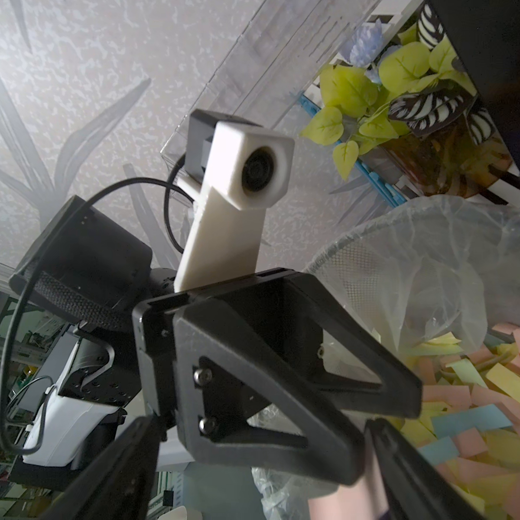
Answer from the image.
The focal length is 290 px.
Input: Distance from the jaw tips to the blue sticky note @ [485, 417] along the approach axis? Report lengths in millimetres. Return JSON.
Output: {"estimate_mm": 131}
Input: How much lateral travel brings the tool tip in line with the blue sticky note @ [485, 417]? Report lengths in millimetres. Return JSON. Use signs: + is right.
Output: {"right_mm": 221}
